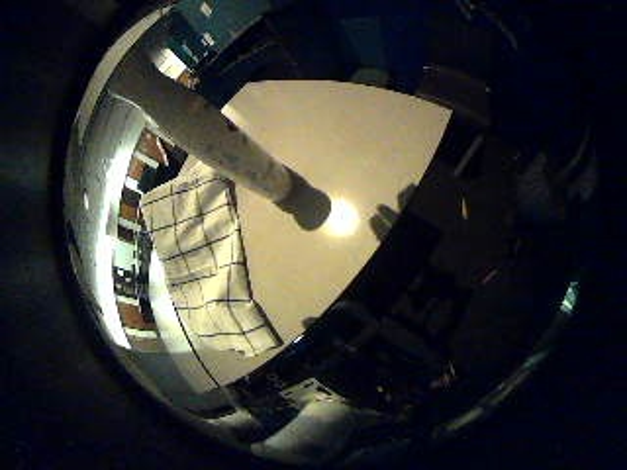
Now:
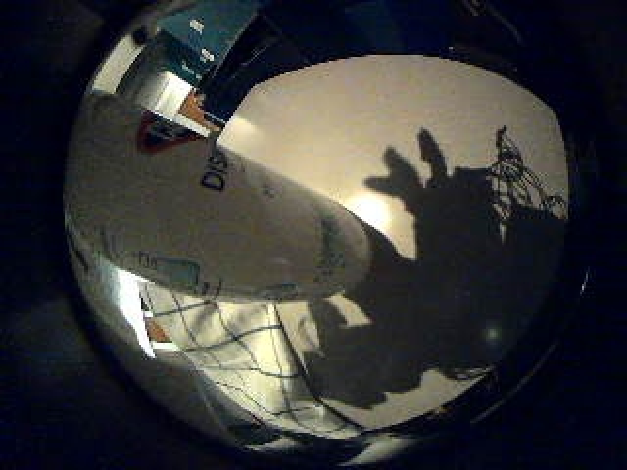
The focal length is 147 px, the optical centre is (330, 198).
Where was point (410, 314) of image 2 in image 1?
[301, 207]
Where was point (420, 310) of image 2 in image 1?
[305, 205]
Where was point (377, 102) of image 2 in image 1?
[312, 112]
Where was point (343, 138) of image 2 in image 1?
[291, 130]
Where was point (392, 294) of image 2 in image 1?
[294, 198]
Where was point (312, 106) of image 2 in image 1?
[282, 111]
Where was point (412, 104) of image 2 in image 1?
[328, 114]
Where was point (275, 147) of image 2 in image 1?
[256, 133]
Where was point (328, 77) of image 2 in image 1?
[296, 91]
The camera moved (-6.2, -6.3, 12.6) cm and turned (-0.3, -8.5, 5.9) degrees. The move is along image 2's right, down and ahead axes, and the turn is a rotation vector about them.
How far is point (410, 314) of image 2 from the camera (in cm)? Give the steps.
Match in image 1: (301, 207)
Lens distortion: too large to triangulate
Depth ≈ 7.3 cm
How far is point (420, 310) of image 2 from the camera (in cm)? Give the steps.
Match in image 1: (305, 205)
Lens distortion: too large to triangulate
Depth ≈ 7.1 cm
